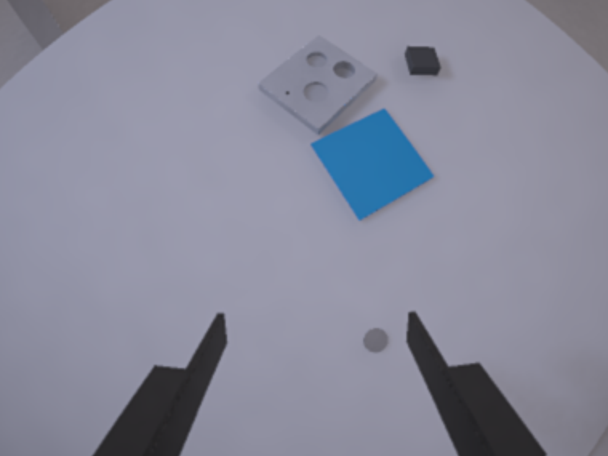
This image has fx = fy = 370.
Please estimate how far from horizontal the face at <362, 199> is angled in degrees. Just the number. 0
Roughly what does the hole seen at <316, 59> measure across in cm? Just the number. 2.4
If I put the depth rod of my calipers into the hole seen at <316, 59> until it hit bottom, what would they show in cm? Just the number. 0.7
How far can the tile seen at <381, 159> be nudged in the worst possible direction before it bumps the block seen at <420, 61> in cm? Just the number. 6.4
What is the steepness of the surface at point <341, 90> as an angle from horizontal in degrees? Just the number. 0
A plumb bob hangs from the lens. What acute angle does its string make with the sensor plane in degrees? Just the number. 75
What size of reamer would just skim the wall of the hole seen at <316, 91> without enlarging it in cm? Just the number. 2.7
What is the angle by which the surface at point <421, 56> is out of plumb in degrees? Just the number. 89
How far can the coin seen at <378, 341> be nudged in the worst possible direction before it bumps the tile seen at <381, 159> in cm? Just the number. 10.2
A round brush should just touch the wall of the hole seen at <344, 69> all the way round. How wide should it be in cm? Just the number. 2.5
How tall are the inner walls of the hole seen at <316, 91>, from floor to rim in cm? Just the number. 0.5
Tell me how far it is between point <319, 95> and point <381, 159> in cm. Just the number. 9.8
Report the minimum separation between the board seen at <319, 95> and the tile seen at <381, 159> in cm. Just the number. 0.6
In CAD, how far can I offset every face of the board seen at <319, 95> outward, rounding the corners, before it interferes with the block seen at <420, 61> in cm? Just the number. 4.4
